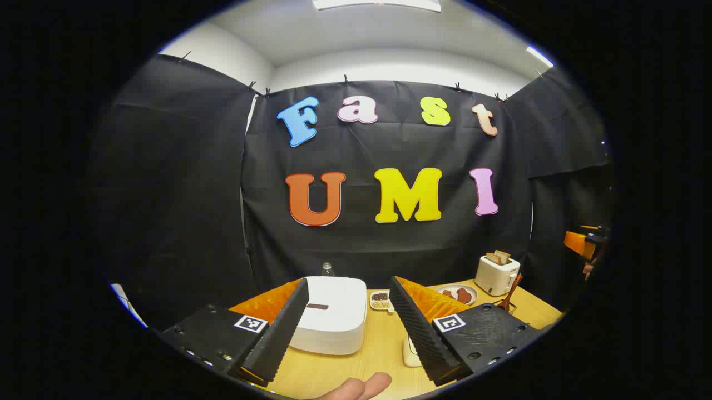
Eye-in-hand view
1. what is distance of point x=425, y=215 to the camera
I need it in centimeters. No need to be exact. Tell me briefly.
Measured from the camera, point x=425, y=215 is 85 centimeters away.
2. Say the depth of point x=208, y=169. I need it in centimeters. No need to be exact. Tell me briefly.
Point x=208, y=169 is at a depth of 66 centimeters.
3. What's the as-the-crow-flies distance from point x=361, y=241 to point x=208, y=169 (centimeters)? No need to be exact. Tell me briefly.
Point x=208, y=169 lies at a distance from point x=361, y=241 of about 91 centimeters.
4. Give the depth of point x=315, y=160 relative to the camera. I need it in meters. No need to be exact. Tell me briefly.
In this image, the depth of point x=315, y=160 is roughly 0.90 meters.
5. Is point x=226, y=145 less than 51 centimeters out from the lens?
No.
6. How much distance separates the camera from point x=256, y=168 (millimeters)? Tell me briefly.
Seen from the camera, point x=256, y=168 lies at a depth of 887 millimeters.
